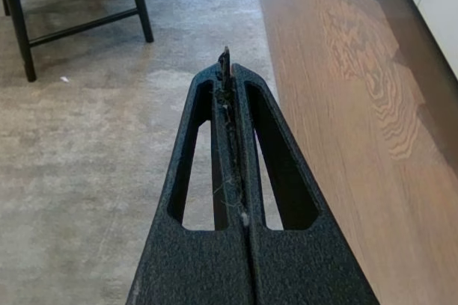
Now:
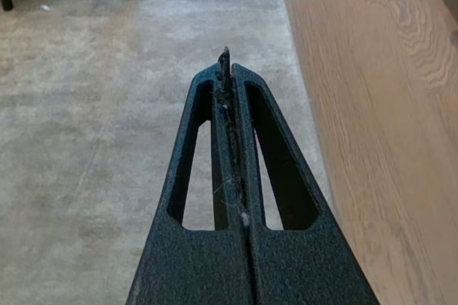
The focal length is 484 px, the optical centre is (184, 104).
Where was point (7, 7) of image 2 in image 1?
[30, 78]
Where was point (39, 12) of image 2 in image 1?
[59, 83]
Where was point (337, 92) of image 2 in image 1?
[317, 164]
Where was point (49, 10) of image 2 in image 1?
[67, 81]
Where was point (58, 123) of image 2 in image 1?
[80, 193]
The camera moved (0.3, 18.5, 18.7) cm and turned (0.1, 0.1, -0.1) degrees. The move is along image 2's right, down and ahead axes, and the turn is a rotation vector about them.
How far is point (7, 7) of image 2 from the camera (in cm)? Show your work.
Same point in image 1: (30, 78)
Lens distortion: small
With the camera's turn undone = (30, 78) rotated by (-0.1, -0.1, 0.1) degrees = (29, 79)
Disparity in y = 79 − 7 = 72 px
Pixels from centre = 79 − 104 = -25 px
Depth = (focal length × move down − pixels from centre × move ahead) / disparity = (484 × 18.5 − (-25) × 18.7) / 72 = (8954 − (-467.5)) / 72 = 9421.5 / 72 = 130.9 cm
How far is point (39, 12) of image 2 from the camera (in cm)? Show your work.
Same point in image 1: (59, 83)
Lens distortion: small
With the camera's turn undone = (59, 83) rotated by (-0.1, -0.1, 0.1) degrees = (58, 84)
Disparity in y = 84 − 12 = 72 px
Pixels from centre = 84 − 104 = -20 px
Depth = (focal length × move down − pixels from centre × move ahead) / disparity = (484 × 18.5 − (-20) × 18.7) / 72 = (8954 − (-374)) / 72 = 9328 / 72 = 129.6 cm
